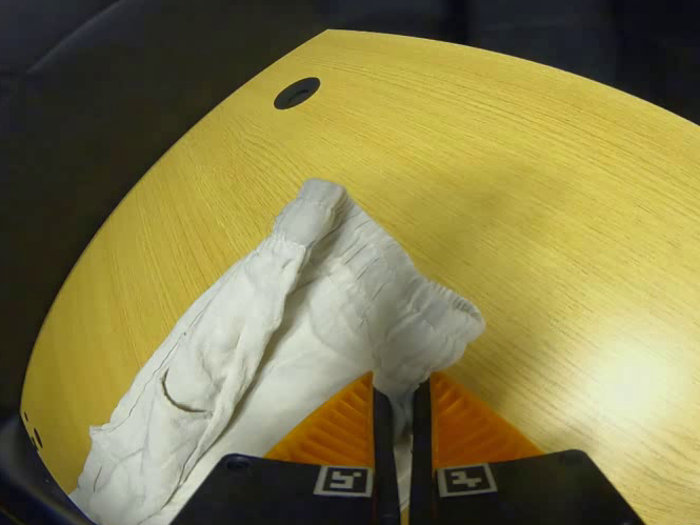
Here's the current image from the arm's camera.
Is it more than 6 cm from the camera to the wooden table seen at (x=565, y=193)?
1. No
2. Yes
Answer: 2. Yes
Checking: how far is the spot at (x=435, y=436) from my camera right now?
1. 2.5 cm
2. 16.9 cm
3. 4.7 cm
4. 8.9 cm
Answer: 4. 8.9 cm
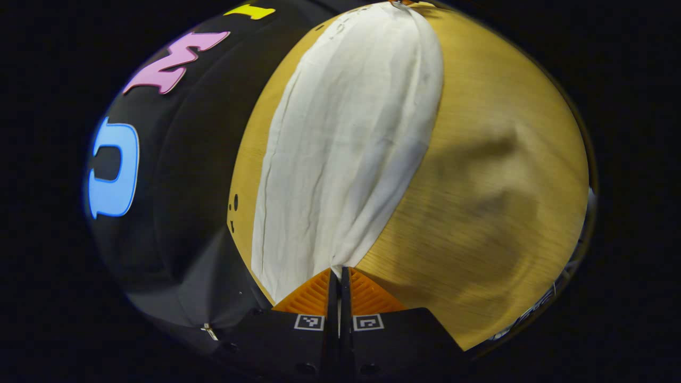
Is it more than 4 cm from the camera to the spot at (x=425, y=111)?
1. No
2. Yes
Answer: 2. Yes
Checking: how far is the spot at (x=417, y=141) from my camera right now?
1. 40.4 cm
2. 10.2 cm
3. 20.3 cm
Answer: 2. 10.2 cm
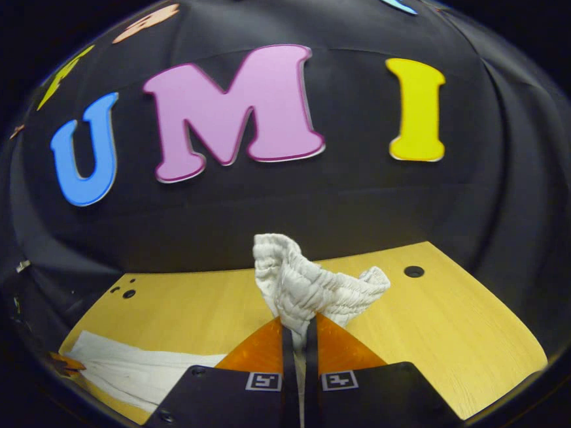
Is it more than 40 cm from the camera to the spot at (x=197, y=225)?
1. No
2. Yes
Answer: 2. Yes
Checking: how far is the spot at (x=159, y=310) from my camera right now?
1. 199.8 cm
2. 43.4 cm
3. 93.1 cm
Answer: 2. 43.4 cm
